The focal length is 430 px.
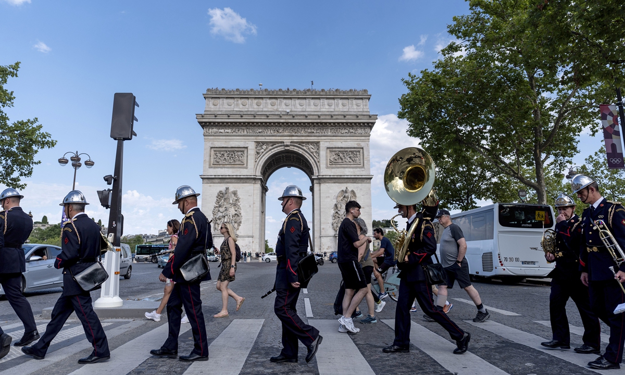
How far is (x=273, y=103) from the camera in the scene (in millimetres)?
43125

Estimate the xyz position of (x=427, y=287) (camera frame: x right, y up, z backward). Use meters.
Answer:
(1.27, -1.11, -4.74)

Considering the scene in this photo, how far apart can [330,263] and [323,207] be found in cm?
551

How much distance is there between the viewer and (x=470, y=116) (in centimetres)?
2052

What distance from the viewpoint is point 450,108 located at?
20.8 m

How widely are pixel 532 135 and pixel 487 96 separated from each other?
296cm

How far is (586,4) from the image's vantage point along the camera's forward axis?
9.23 m

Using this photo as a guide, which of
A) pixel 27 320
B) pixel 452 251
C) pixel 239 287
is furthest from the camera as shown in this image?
pixel 239 287

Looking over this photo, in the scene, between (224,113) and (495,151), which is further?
(224,113)

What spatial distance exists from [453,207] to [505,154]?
15499 mm

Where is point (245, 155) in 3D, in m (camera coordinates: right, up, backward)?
(-6.60, 3.11, -42.19)

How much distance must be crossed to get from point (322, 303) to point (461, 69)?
15.1 m

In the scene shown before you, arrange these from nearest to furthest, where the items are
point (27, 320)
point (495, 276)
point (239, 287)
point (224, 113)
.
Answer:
point (27, 320) < point (239, 287) < point (495, 276) < point (224, 113)

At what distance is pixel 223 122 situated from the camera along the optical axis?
4206 cm

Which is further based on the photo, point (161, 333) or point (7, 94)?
point (7, 94)

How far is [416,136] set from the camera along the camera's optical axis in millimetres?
22578

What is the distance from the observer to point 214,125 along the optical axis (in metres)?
42.2

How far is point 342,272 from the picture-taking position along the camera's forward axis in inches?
240

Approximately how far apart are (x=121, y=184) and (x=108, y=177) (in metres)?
0.30

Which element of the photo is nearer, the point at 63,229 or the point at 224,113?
the point at 63,229

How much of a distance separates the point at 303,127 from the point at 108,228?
35131 mm

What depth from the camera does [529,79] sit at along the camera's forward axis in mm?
20156

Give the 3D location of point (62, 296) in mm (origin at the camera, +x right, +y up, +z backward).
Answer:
(-2619, -1139, -4488)
